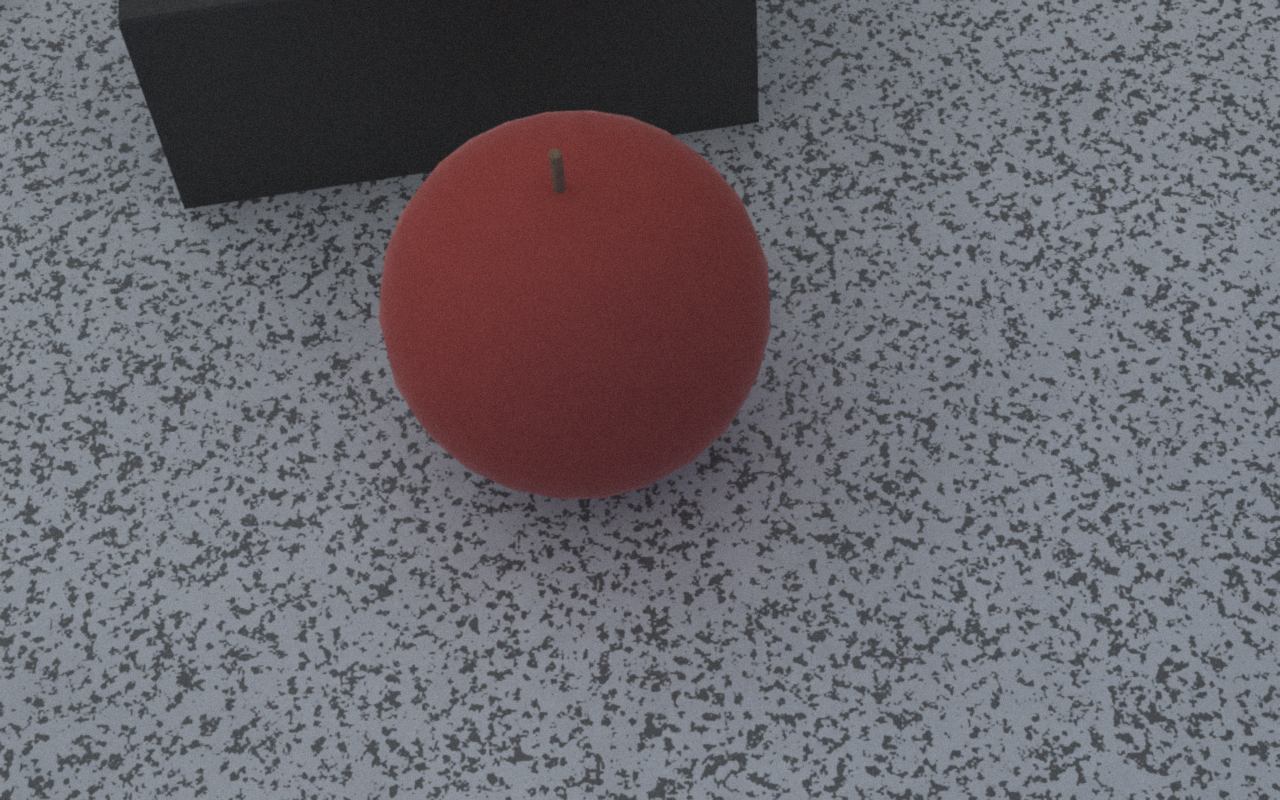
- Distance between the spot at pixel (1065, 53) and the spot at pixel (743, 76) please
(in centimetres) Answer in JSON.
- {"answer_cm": 8.3}
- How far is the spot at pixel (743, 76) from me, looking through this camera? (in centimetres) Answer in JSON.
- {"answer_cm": 50.6}
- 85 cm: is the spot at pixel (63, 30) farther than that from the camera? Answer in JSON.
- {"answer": false}
